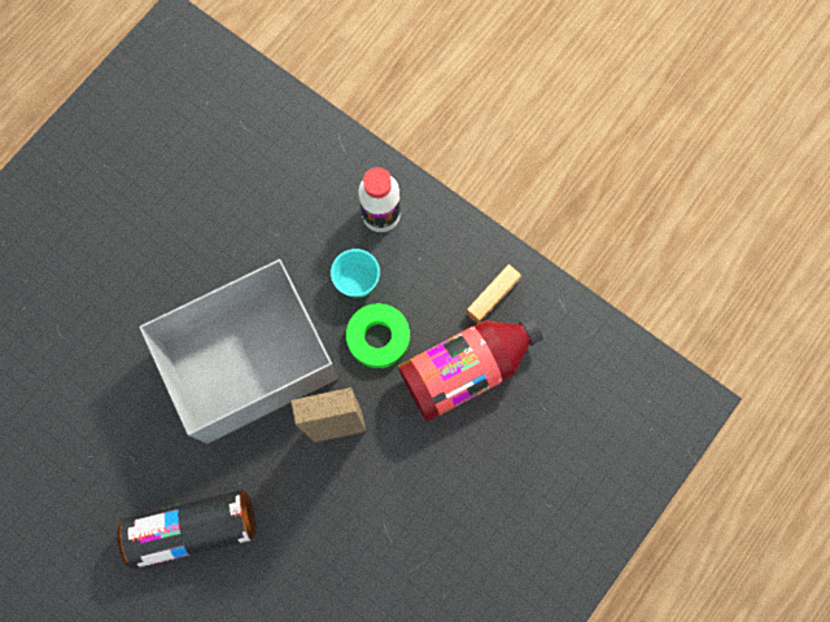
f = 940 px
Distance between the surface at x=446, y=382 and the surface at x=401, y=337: 0.09 metres
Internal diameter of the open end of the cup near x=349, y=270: 0.05 metres
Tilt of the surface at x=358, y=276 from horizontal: 0 deg
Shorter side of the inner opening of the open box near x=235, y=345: 0.12 metres
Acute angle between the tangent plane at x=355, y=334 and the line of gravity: 89 deg
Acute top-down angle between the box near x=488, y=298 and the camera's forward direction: 43 deg
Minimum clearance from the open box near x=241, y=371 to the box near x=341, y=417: 0.03 metres
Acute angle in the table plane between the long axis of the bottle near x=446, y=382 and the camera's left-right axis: 28 deg
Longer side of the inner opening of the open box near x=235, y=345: 0.16 metres
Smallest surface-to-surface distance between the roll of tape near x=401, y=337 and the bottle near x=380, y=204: 0.09 metres
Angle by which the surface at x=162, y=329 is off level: 90 deg
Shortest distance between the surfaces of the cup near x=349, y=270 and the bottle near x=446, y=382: 0.09 metres
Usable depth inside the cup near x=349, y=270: 0.03 metres
